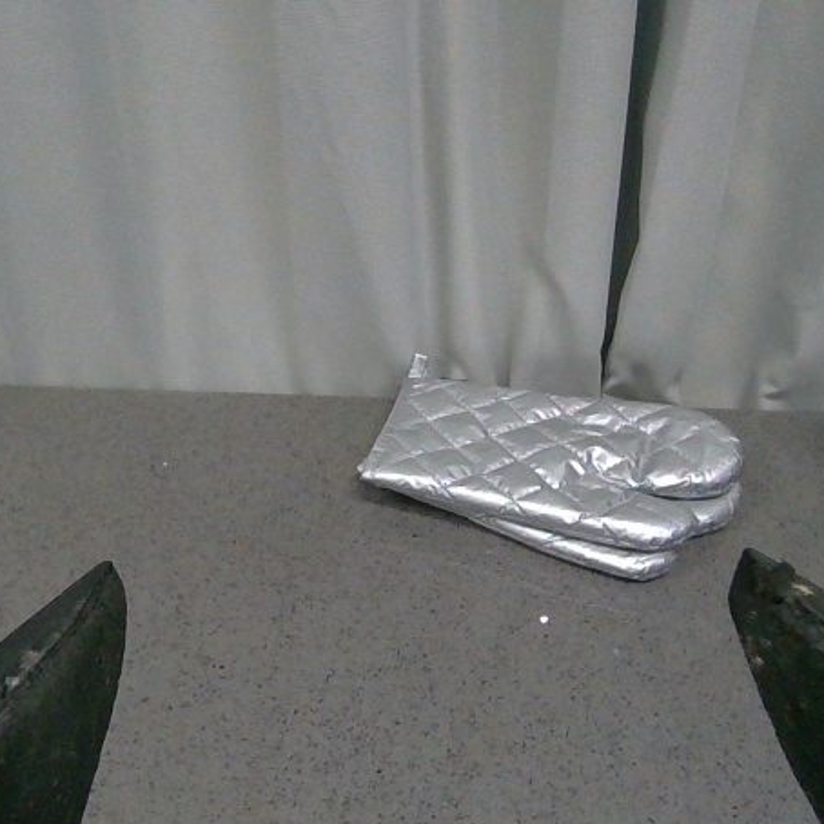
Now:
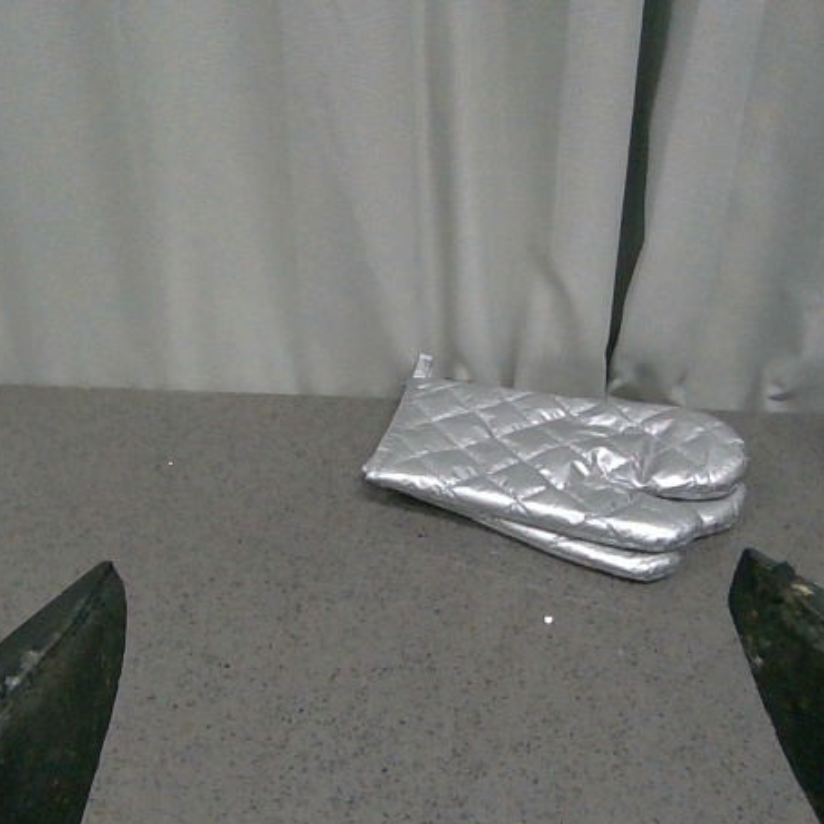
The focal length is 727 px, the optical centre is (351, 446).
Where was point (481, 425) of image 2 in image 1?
[477, 425]
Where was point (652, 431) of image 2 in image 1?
[647, 429]
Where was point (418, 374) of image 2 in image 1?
[413, 374]
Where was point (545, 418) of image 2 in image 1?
[540, 417]
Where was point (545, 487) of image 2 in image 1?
[540, 486]
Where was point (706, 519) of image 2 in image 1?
[702, 518]
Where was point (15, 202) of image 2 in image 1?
[8, 202]
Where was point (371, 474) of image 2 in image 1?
[366, 474]
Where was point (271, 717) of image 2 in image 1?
[266, 718]
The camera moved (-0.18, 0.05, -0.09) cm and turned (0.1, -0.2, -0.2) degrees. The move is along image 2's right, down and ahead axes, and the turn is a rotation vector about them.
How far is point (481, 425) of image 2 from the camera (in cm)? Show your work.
Same point in image 1: (477, 425)
Lens distortion: small
With the camera's turn undone = (477, 425) rotated by (-0.1, 0.2, 0.2) degrees = (480, 427)
Parallax in y = 427 - 425 = 2 px, too small to triangulate
Depth ≈ 55.4 cm
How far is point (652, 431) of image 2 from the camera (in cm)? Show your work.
Same point in image 1: (647, 429)
Lens distortion: small
With the camera's turn undone = (647, 429) rotated by (-0.1, 0.2, 0.2) degrees = (650, 431)
Parallax in x = 650 - 652 = -2 px, too small to triangulate
Depth ≈ 55.0 cm
